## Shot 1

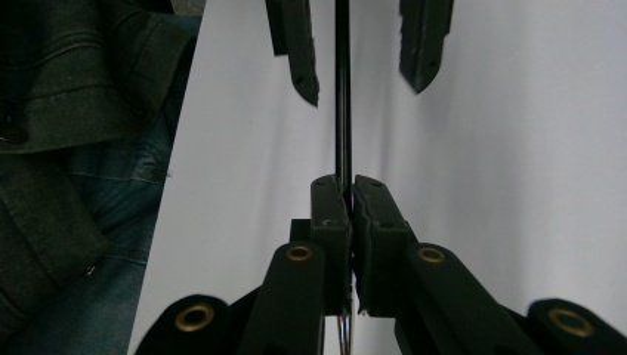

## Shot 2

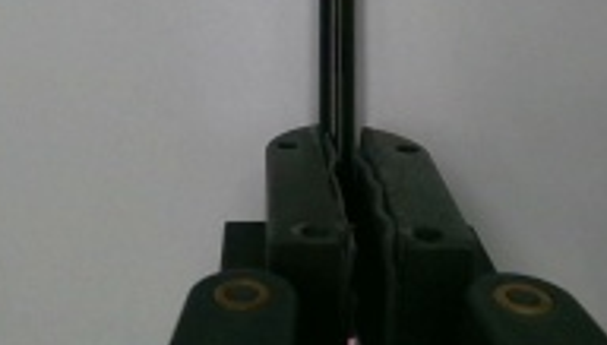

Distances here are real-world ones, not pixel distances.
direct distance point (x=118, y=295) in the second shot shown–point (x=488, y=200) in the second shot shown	6.2 centimeters.
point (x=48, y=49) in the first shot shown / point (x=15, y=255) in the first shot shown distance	14.6 centimeters.
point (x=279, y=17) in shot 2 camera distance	11.4 centimeters.
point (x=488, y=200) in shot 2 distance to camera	11.2 centimeters.
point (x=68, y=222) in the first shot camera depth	22.9 centimeters.
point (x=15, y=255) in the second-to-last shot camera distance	20.9 centimeters.
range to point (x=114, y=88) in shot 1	24.7 centimeters.
